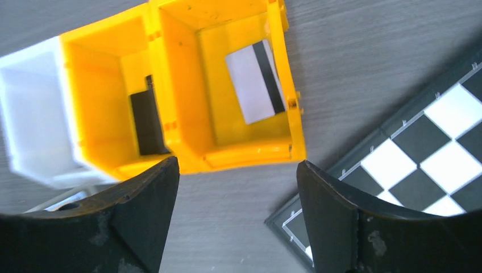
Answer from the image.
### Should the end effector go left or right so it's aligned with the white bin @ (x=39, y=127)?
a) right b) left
b)

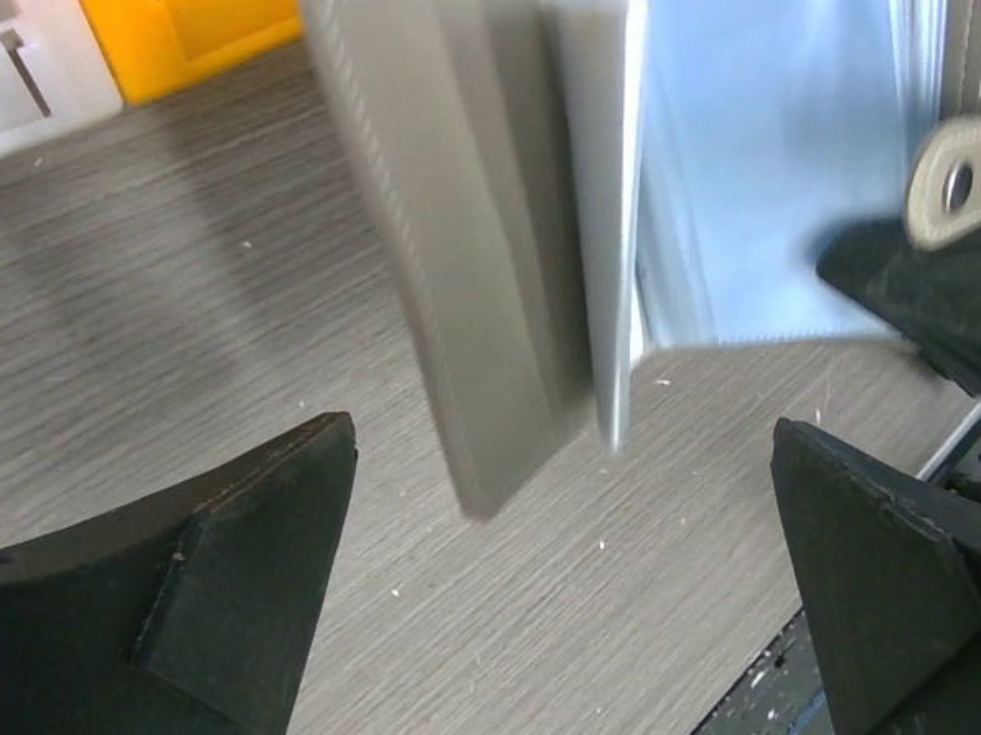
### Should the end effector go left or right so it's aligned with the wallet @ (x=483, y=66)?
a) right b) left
b)

